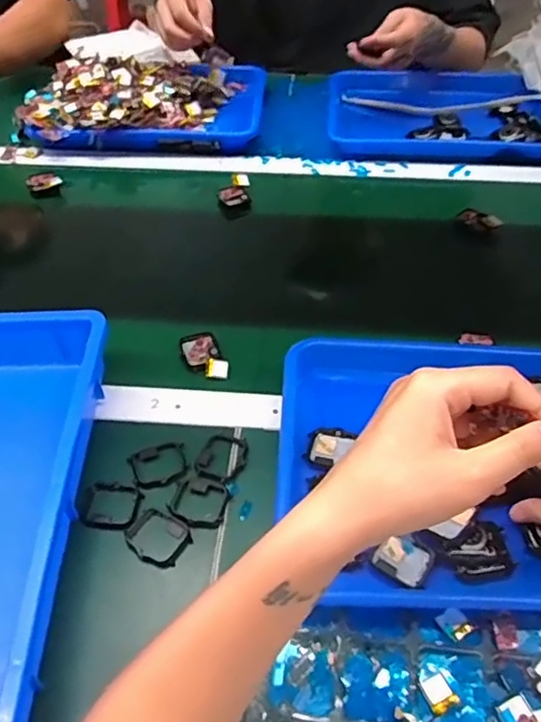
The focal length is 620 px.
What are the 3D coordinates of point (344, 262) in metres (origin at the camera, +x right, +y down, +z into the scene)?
(0.147, -0.195, 1.238)

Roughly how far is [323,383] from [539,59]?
0.611 meters

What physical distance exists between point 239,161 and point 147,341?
1.158ft

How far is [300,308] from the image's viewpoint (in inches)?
54.16

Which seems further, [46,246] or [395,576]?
[46,246]

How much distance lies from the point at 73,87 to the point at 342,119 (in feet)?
1.253

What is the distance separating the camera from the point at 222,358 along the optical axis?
1.975ft

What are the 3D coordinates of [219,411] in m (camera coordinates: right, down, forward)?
(-0.046, 0.046, 0.562)

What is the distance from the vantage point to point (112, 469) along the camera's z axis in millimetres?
519

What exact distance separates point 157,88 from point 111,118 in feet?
0.301

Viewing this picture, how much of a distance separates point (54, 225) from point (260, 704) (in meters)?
1.260

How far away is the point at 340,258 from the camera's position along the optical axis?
1238mm

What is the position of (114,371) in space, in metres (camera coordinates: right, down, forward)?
(-0.149, 0.010, 0.596)

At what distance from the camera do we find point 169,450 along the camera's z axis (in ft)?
1.739

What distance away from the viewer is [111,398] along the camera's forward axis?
57.5 centimetres

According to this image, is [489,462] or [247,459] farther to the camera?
[247,459]

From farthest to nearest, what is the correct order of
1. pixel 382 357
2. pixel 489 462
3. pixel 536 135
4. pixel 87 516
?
pixel 536 135, pixel 382 357, pixel 87 516, pixel 489 462

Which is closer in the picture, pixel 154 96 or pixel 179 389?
pixel 179 389

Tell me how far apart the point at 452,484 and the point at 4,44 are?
0.964 m

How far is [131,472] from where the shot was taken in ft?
1.693

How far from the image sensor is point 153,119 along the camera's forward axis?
0.866 m

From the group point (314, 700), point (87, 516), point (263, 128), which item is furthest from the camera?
point (263, 128)

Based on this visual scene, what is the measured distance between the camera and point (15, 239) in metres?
1.410
